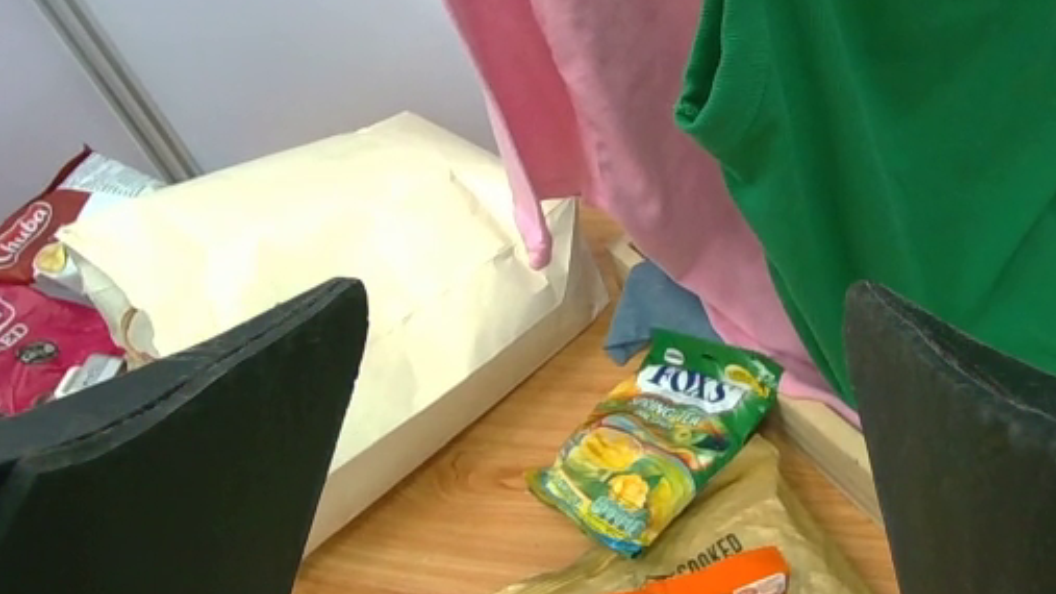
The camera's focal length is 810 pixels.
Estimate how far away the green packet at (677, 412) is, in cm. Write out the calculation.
Real span ≈ 15.1 cm
Edges: (578, 524), (735, 349)
Apparent span = √((735 − 578)² + (524 − 349)²) = 235 px
Distance from the camera = focal length × real span / apparent span = 810 × 15.1 / 235 = 52.0 cm
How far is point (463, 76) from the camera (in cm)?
80.7
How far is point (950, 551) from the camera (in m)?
0.10
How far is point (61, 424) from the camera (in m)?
0.08
